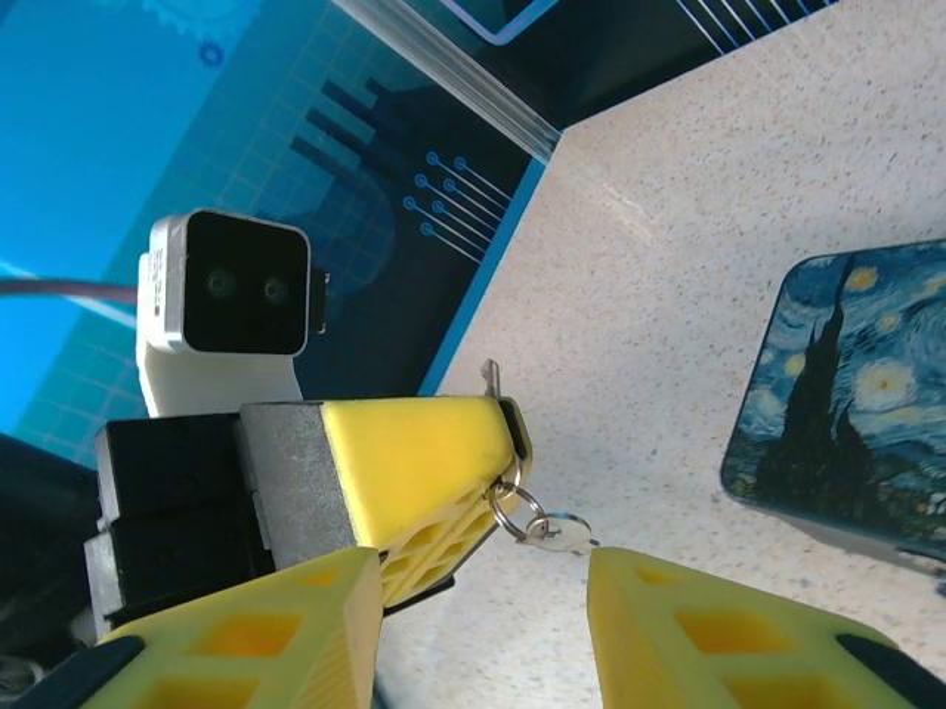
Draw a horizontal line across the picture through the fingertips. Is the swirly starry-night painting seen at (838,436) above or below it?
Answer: above
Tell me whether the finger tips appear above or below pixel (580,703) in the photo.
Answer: above
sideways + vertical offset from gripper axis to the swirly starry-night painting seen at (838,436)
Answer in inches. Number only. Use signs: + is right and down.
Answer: [+5.8, +2.4]
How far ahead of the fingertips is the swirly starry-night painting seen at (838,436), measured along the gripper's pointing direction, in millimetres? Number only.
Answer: 131
